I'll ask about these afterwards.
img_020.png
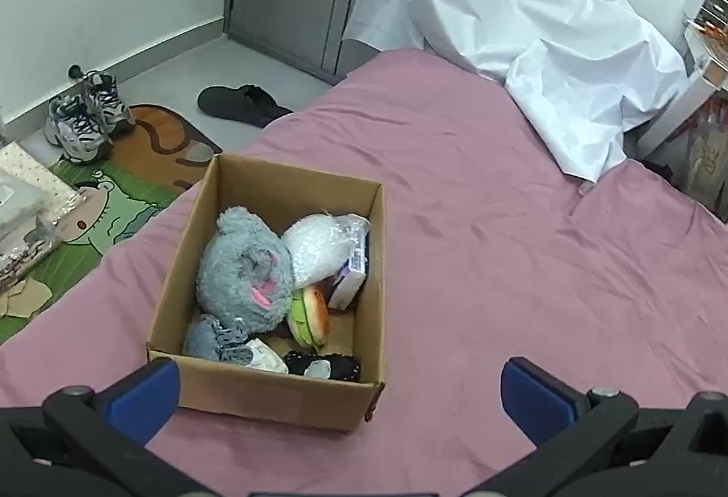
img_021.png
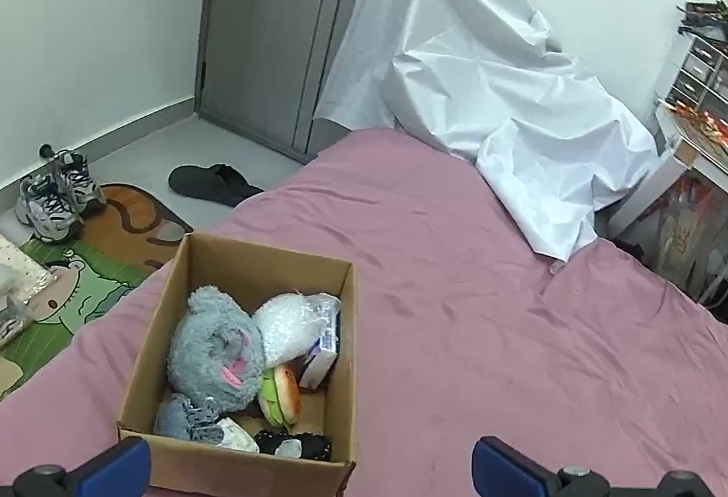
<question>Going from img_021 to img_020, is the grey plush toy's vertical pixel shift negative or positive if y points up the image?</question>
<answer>positive</answer>
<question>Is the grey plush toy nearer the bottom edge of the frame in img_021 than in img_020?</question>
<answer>yes</answer>
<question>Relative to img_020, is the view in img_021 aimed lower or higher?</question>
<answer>higher</answer>
